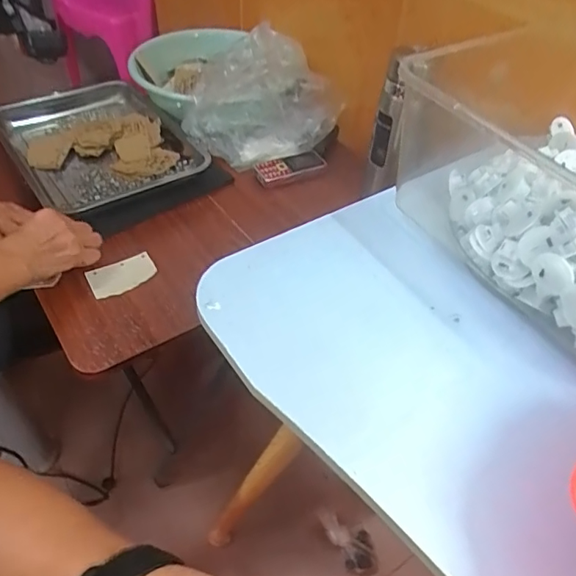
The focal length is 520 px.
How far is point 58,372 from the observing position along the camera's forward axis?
115.4cm

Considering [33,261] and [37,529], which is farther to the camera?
[33,261]

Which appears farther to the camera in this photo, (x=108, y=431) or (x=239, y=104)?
(x=108, y=431)

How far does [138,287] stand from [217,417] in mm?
376

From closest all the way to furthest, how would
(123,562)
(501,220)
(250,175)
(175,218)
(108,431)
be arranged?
(123,562) < (501,220) < (175,218) < (250,175) < (108,431)

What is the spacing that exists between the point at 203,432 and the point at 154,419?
0.126 m

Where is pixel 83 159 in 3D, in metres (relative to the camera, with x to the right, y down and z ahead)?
(-0.341, -0.215, 0.861)

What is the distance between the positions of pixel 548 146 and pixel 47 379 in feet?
3.559

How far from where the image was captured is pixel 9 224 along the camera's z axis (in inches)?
25.87

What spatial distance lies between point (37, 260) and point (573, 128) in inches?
25.65

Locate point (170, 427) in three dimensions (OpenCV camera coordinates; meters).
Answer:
(-0.230, 0.272, 1.007)

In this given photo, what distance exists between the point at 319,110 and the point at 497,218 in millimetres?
535

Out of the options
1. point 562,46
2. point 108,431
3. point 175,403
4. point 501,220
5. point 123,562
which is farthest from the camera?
point 108,431

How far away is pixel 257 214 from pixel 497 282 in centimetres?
51.4

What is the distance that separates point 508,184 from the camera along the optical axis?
18.48 inches

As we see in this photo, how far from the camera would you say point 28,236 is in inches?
24.30

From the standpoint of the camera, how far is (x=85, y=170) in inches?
31.73

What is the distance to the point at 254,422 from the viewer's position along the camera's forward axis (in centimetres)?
94.8

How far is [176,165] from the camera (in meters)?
0.863

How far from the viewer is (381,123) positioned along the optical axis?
76.8cm

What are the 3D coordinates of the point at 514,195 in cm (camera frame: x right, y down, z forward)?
(20.2, -8.2, 45.9)

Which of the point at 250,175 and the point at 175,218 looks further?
the point at 250,175

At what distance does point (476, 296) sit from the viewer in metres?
0.445
